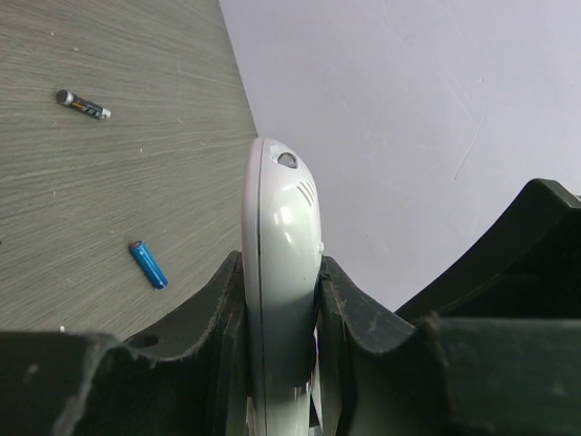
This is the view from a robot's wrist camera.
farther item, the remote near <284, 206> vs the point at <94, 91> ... the point at <94, 91>
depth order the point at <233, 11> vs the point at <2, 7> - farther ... the point at <233, 11>
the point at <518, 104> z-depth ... 26.1 inches
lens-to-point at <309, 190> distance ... 4.2 inches
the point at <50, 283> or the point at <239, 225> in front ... the point at <50, 283>
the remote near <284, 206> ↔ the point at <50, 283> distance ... 7.8 inches
